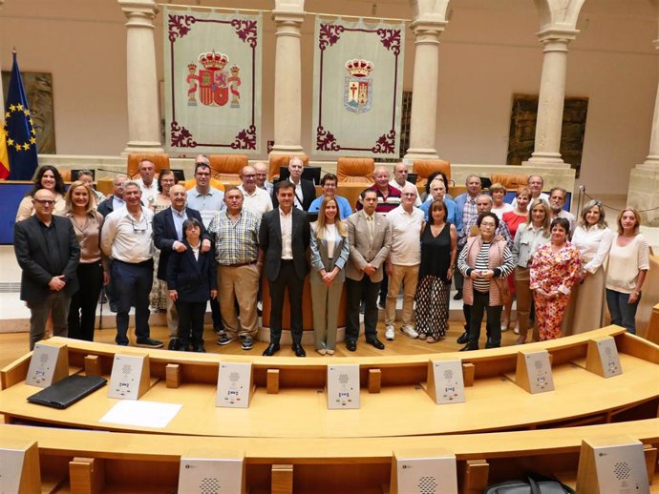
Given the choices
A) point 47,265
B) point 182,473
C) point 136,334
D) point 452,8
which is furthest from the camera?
point 452,8

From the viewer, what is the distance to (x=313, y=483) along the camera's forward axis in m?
2.46

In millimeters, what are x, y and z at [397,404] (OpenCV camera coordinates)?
(388, 898, 3301)

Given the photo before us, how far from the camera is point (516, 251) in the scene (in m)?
5.76

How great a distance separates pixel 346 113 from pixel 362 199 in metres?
5.54

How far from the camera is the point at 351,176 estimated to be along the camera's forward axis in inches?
400

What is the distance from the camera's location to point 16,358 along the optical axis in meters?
5.30

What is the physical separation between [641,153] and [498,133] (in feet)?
16.0

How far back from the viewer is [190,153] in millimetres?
10617

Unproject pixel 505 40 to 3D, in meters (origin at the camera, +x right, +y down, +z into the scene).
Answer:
(4.97, -5.83, 16.39)

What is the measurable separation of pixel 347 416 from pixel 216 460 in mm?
1088

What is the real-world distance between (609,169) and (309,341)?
1531 centimetres

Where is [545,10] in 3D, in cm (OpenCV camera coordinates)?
(445, -486, 1195)

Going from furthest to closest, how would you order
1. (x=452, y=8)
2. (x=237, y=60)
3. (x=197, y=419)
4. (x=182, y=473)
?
(x=452, y=8) > (x=237, y=60) > (x=197, y=419) > (x=182, y=473)

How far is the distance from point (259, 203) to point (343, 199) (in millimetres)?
886

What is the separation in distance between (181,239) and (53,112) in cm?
1164

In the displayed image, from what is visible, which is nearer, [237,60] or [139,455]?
[139,455]

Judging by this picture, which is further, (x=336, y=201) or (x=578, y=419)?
(x=336, y=201)

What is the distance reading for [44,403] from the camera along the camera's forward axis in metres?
3.13

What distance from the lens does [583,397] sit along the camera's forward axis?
3490 mm

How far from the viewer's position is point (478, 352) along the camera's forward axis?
12.0 ft

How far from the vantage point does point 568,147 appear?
17.5 metres
